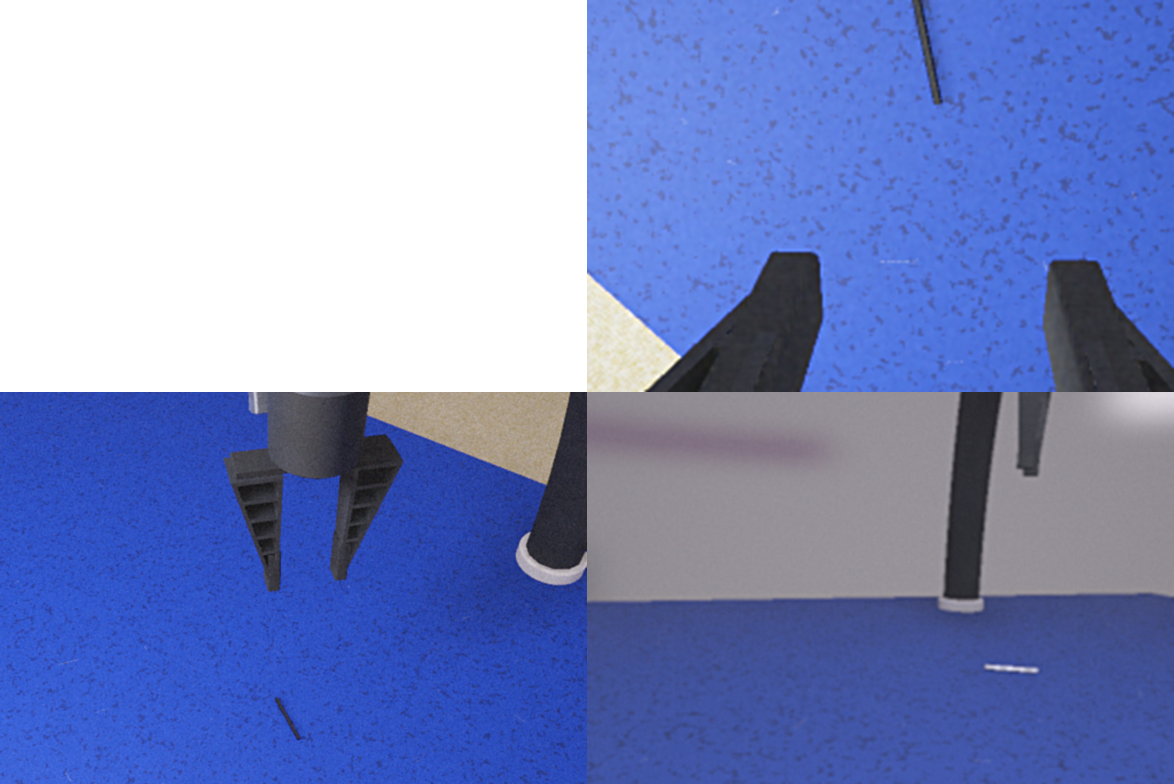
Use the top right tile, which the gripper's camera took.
### Tell the distance of the fingers tips to the driver bit @ (925, 49). Report lengths in inches.
~9 in

